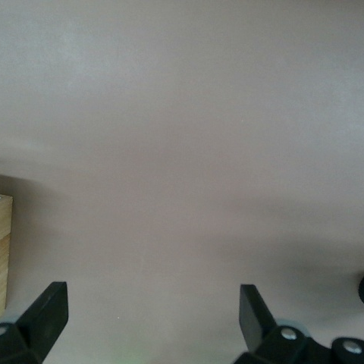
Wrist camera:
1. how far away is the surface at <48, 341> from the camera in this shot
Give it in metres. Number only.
0.125
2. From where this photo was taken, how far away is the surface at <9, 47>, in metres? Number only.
0.493
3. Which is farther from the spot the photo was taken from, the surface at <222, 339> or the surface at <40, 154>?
surface at <222, 339>
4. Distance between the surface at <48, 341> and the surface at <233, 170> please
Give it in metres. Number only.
0.452
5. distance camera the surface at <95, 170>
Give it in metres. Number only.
0.540
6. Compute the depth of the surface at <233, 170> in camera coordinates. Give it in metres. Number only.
0.540
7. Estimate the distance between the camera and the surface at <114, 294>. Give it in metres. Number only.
0.598
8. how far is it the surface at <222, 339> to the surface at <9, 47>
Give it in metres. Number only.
0.694
